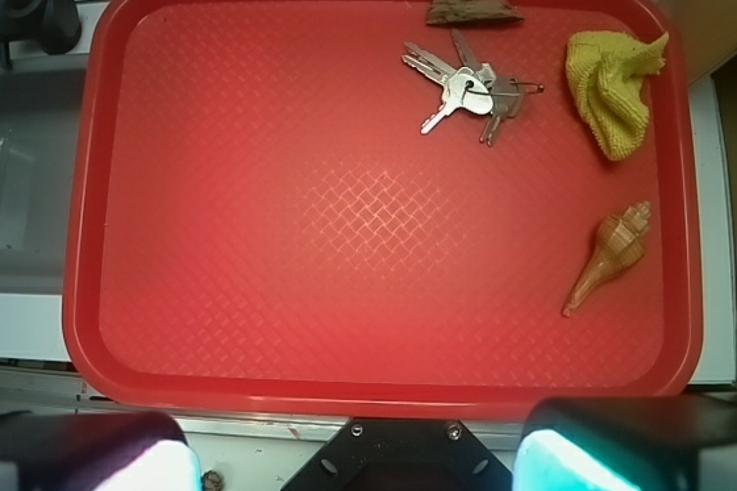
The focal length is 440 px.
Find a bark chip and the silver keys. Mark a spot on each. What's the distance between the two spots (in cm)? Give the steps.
Bark chip: pixel (471, 11), depth ≈ 28.3 cm
Silver keys: pixel (469, 90), depth ≈ 28.7 cm
Difference in the image plane ≈ 5.4 cm
Depth difference = 28.7 − 28.3 = 0.4 cm
Total distance = √(difference in the image plane² + depth difference²) = √(5.4² + 0.4²) = 5.4 cm
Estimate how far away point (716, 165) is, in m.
0.286
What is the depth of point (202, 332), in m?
0.282
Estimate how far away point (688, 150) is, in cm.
26.9
